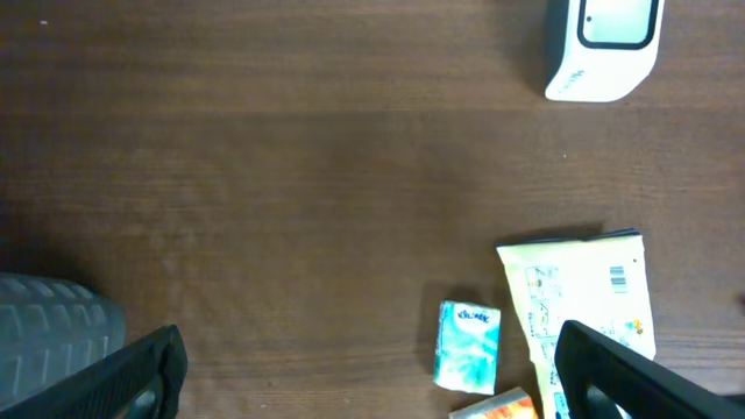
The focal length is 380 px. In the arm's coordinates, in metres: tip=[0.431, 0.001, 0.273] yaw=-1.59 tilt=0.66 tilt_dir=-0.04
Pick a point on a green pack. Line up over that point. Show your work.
Green pack: pixel (468, 347)
Spot straight below the gripper: (368, 303)
Error right in the picture ≈ 0.091 m
Error up in the picture ≈ -0.037 m
Picture right, in the arm's axes = (cos(yaw), sin(yaw)) = (cos(-1.59), sin(-1.59)) = (-0.019, -1.000)
Picture up, in the arm's axes = (-sin(yaw), cos(yaw)) = (1.000, -0.019)
Move = error right × picture right + error up × picture up = 0.091 × (-0.019, -1.000) + (-0.037) × (1.000, -0.019) = (-0.039, -0.090) m
Target = tip + move = (0.431, 0.001) + (-0.039, -0.090) = (0.392, -0.089) m
Distance to move = √((-0.039)² + (-0.090)²) = 0.098 m
Lined up to begin with (within 0.02 m)? 0.098 ≥ 0.02, so no
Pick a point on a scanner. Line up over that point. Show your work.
Scanner: pixel (600, 47)
Spot straight below the gripper: (368, 303)
Error right in the picture ≈ 0.216 m
Error up in the picture ≈ 0.240 m
Picture right, in the arm's axes = (cos(yaw), sin(yaw)) = (cos(-1.59), sin(-1.59)) = (-0.019, -1.000)
Picture up, in the arm's axes = (-sin(yaw), cos(yaw)) = (1.000, -0.019)
Move = error right × picture right + error up × picture up = 0.216 × (-0.019, -1.000) + 0.240 × (1.000, -0.019) = (0.236, -0.221) m
Target = tip + move = (0.431, 0.001) + (0.236, -0.221) = (0.667, -0.220) m
Distance to move = √(0.236² + (-0.221)²) = 0.323 m
Lined up to begin with (within 0.02 m)? 0.323 ≥ 0.02, so no
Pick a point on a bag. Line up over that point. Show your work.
Bag: pixel (583, 290)
Spot straight below the gripper: (368, 303)
Error right in the picture ≈ 0.199 m
Error up in the picture ≈ 0.014 m
Picture right, in the arm's axes = (cos(yaw), sin(yaw)) = (cos(-1.59), sin(-1.59)) = (-0.019, -1.000)
Picture up, in the arm's axes = (-sin(yaw), cos(yaw)) = (1.000, -0.019)
Move = error right × picture right + error up × picture up = 0.199 × (-0.019, -1.000) + 0.014 × (1.000, -0.019) = (0.010, -0.199) m
Target = tip + move = (0.431, 0.001) + (0.010, -0.199) = (0.441, -0.198) m
Distance to move = √(0.010² + (-0.199)²) = 0.199 m
Lined up to begin with (within 0.02 m)? 0.199 ≥ 0.02, so no
